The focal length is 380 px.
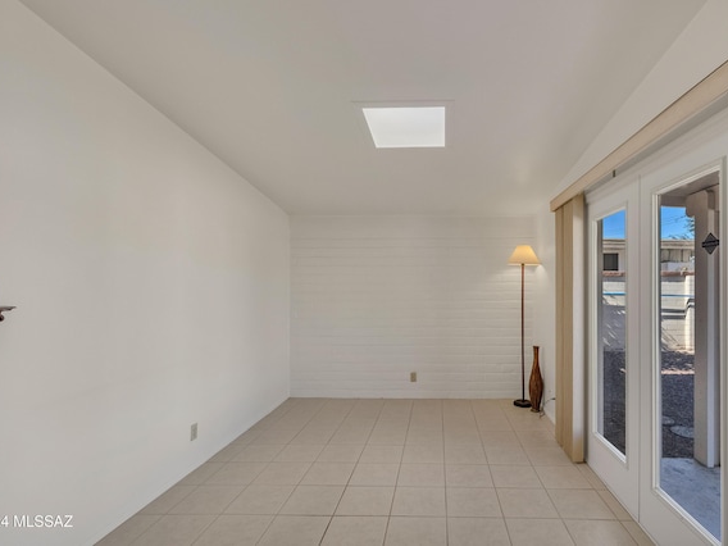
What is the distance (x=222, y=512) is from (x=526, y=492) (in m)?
1.97

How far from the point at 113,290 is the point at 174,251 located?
59cm

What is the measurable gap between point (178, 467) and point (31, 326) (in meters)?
1.56

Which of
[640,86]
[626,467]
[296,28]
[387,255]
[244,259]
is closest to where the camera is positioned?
[296,28]

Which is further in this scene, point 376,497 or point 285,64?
point 376,497

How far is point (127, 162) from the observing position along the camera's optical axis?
220cm

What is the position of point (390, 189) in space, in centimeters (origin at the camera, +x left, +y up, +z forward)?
(-27, 86, 384)

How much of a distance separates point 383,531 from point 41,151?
2557mm

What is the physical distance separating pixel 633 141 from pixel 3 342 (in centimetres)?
308

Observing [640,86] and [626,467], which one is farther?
[626,467]

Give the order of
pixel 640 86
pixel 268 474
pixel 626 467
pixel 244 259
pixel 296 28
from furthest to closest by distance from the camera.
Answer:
pixel 244 259, pixel 268 474, pixel 626 467, pixel 640 86, pixel 296 28

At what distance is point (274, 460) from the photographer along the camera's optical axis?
3.08m

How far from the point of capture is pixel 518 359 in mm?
4723

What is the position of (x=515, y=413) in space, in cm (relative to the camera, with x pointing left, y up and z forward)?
(-169, -156, 415)

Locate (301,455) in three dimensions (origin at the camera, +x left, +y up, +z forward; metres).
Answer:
(0.52, -1.53, 3.17)

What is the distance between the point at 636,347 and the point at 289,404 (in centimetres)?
372

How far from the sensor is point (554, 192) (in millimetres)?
3757

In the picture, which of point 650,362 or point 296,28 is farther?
point 650,362

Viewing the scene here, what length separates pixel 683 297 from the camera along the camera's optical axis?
5.94 ft

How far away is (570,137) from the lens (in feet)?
8.42

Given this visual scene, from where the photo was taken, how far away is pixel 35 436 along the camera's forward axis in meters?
1.65

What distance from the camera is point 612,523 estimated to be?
2166 mm

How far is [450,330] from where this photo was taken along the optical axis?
4.85 meters
